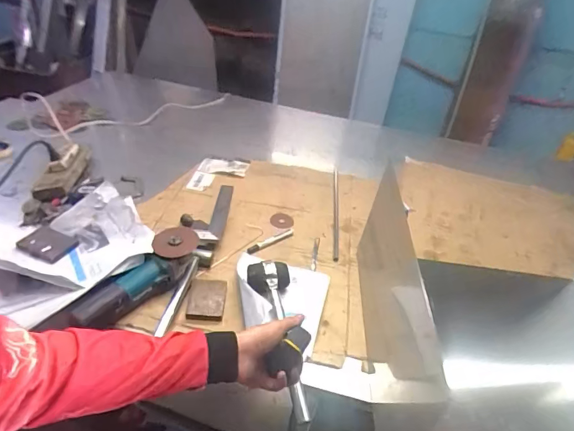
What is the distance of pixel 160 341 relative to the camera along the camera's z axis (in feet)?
1.570

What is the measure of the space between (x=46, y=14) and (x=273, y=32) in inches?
46.76

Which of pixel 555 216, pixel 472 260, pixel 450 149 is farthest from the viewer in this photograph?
pixel 450 149

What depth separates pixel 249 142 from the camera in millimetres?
1539

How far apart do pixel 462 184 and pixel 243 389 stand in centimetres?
104.6

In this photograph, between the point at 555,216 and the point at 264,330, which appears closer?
the point at 264,330

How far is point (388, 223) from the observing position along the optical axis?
3.061 feet

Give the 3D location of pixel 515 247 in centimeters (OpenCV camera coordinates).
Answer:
(60.9, 8.5, 107.2)

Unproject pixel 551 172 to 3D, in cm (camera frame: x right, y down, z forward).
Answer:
(105.0, -17.2, 160.6)

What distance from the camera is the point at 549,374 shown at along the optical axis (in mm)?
1949

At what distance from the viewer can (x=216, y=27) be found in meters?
2.315

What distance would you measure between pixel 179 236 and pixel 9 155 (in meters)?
0.722

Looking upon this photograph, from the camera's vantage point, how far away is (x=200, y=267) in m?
0.905

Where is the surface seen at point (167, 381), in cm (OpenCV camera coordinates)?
(-14.2, 19.7, 47.1)

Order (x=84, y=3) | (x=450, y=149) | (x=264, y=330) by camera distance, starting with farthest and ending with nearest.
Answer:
(x=84, y=3)
(x=450, y=149)
(x=264, y=330)

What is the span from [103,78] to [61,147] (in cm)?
116.3

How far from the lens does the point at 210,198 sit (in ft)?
3.825

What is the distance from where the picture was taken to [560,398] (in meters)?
2.026

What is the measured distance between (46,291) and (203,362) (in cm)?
50.3

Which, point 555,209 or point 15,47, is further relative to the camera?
point 15,47

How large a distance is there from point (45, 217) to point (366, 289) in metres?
0.782

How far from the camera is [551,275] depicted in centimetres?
102.2

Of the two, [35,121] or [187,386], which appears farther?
[35,121]
